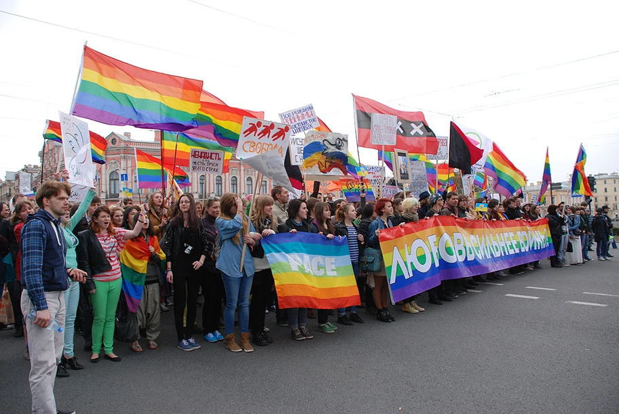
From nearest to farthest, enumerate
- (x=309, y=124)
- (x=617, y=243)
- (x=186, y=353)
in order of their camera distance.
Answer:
(x=186, y=353), (x=309, y=124), (x=617, y=243)

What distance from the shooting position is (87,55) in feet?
21.0

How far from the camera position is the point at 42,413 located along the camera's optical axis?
10.3 ft

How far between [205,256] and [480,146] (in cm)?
955

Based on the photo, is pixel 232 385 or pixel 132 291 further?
pixel 132 291

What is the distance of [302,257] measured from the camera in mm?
5887

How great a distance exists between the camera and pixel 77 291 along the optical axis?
4656mm

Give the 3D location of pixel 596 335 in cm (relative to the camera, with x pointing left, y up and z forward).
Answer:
(-380, -170, 552)

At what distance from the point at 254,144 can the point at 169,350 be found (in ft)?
9.45

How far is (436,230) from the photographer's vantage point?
771 centimetres

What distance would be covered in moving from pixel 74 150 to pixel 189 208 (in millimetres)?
1513

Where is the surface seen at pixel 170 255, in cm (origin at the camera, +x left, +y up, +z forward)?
(185, -64, 554)

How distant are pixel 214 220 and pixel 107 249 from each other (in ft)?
5.02

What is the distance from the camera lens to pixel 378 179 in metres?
15.7

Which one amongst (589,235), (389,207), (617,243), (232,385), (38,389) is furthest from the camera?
(617,243)

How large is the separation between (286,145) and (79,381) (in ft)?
12.1

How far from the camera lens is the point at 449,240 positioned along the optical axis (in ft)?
25.8

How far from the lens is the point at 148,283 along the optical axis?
216 inches

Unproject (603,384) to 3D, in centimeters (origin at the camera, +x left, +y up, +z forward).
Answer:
(-281, -170, 399)

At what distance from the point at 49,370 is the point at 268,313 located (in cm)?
451

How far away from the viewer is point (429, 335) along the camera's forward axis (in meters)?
5.68

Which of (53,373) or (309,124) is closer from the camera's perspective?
(53,373)
